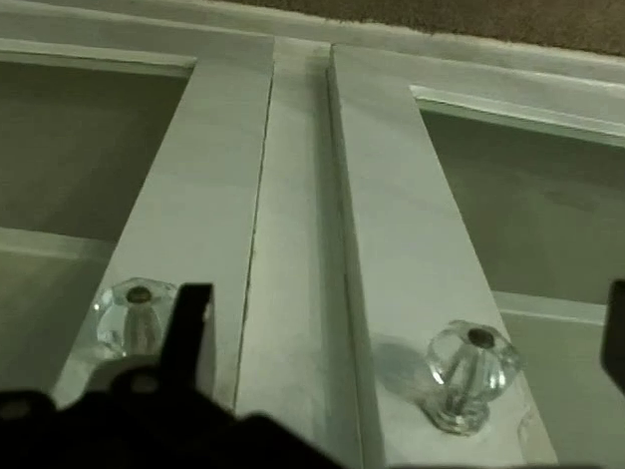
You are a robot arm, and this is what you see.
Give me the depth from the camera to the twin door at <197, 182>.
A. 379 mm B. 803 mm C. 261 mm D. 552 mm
A.
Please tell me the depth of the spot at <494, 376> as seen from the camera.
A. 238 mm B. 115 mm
A.
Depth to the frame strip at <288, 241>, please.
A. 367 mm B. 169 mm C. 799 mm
A.
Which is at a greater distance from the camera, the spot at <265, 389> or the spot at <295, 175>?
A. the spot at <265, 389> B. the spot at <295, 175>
B.
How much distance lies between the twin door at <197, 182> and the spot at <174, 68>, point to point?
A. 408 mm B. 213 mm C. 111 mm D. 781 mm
B.
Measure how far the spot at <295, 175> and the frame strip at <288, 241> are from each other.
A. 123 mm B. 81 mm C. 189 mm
B.
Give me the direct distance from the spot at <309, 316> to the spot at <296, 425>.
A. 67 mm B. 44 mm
A.
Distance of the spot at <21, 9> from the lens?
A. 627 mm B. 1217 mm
A.
